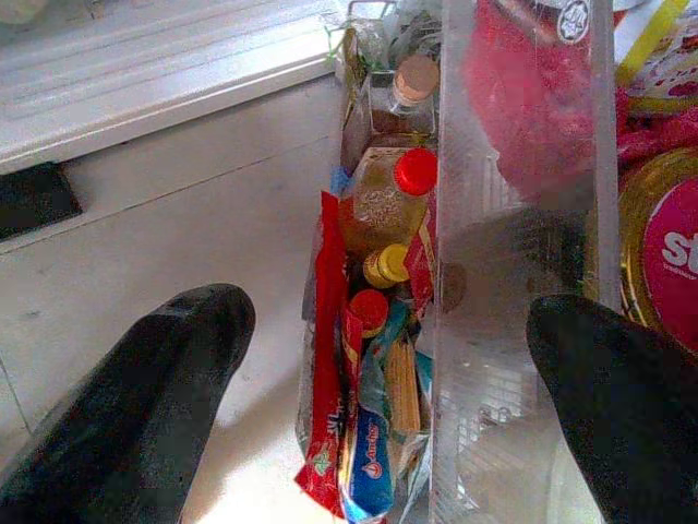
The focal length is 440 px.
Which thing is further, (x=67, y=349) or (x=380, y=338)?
(x=67, y=349)

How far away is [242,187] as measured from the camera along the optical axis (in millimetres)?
662

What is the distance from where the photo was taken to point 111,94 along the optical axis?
57.6cm

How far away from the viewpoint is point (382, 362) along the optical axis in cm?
45.0

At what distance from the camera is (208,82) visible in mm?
609

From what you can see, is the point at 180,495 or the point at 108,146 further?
the point at 108,146

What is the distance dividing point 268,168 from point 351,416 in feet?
1.315

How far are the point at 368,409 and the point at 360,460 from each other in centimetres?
4.5

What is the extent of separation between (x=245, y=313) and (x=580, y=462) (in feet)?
0.240

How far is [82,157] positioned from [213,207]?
0.188 meters

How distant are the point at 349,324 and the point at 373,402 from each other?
0.260ft

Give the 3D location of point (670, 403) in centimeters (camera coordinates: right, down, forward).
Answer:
(4.5, 2.1, 6.2)

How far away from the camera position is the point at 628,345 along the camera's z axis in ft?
0.237

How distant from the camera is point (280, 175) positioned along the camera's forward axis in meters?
0.680

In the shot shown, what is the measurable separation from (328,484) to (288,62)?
0.550m

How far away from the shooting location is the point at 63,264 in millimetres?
605

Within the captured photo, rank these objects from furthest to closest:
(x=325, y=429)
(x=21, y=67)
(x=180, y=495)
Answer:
(x=21, y=67) → (x=325, y=429) → (x=180, y=495)

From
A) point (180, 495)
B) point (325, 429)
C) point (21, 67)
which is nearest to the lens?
point (180, 495)

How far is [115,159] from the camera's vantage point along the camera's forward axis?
62.4 centimetres

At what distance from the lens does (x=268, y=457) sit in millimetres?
635

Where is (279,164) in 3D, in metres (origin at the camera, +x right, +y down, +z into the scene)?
(-0.106, -0.141, 0.678)

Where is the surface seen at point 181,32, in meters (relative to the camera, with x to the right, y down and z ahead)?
(-0.219, -0.293, 0.576)
